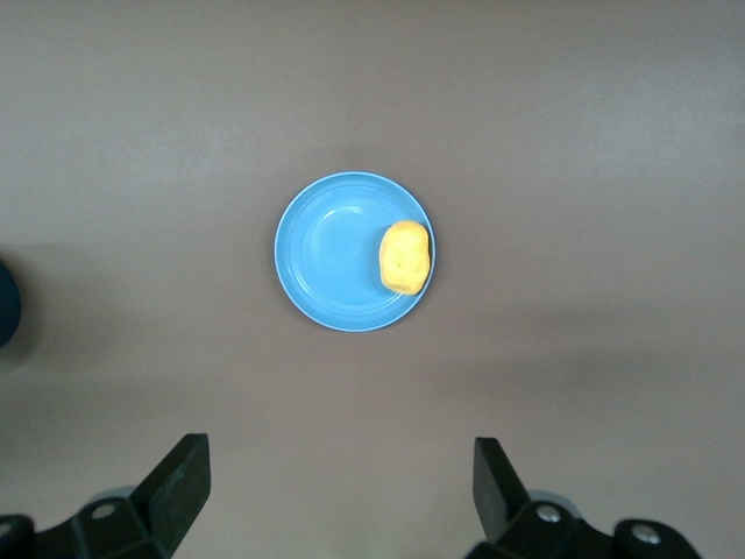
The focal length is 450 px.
Hand placement for shoving the potato away from the gripper: right or left side of it, from the camera's view?
A. left
B. right
A
If you had to nudge the potato out of the gripper's reach, which direction, right or left, in the camera frame would you nudge it?
A. left
B. right
B
